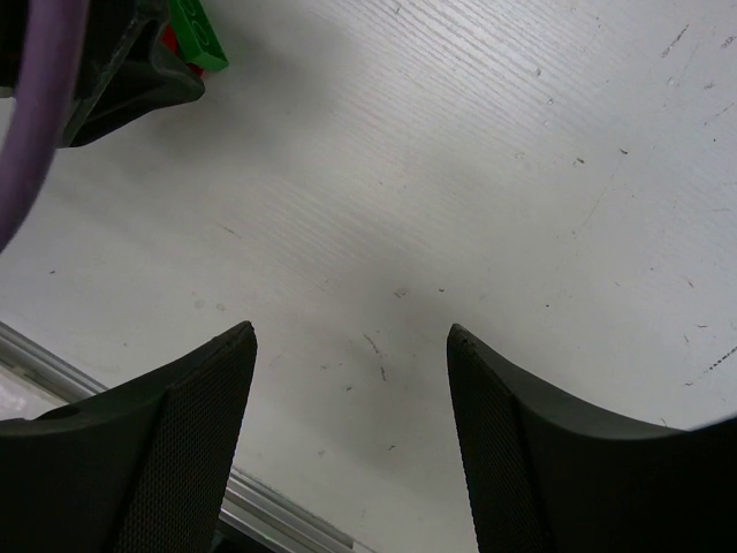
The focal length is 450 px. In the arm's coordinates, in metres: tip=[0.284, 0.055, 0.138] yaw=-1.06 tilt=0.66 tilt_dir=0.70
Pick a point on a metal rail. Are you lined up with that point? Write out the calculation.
Metal rail: at (278, 513)
Spot straight below the gripper: (389, 260)
Gap right in the picture ≈ -0.080 m
Gap up in the picture ≈ -0.197 m
Picture right, in the arm's axes = (cos(yaw), sin(yaw)) = (cos(-1.06), sin(-1.06)) = (0.489, -0.872)
Picture up, in the arm's axes = (-sin(yaw), cos(yaw)) = (0.872, 0.489)
Move = gap right × picture right + gap up × picture up = -0.080 × (0.489, -0.872) + (-0.197) × (0.872, 0.489) = (-0.211, -0.027) m
Target = tip + move = (0.284, 0.055) + (-0.211, -0.027) = (0.073, 0.028) m
Length of the move = √((-0.211)² + (-0.027)²) = 0.213 m
Lined up (within 0.02 m)? 0.213 ≥ 0.02, so no
